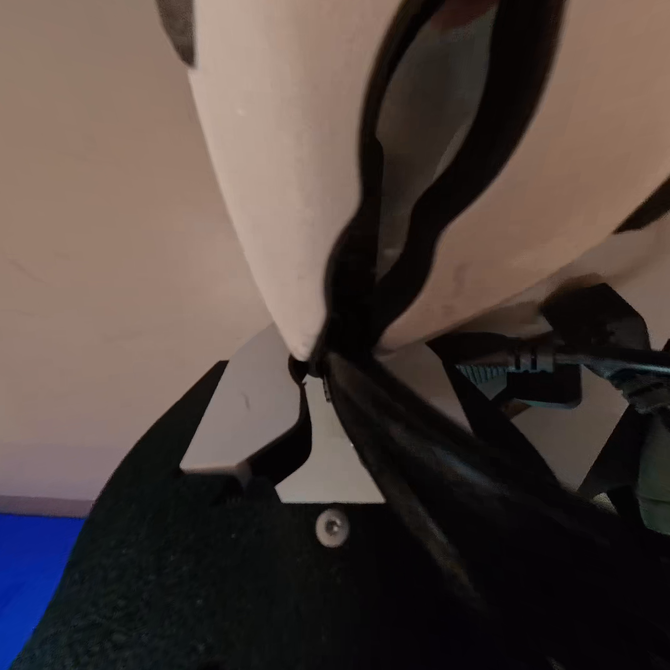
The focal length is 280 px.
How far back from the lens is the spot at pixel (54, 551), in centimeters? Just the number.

22.7

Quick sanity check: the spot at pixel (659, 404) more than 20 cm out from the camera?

no

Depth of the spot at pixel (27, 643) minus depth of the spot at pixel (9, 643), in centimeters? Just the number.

-13.4

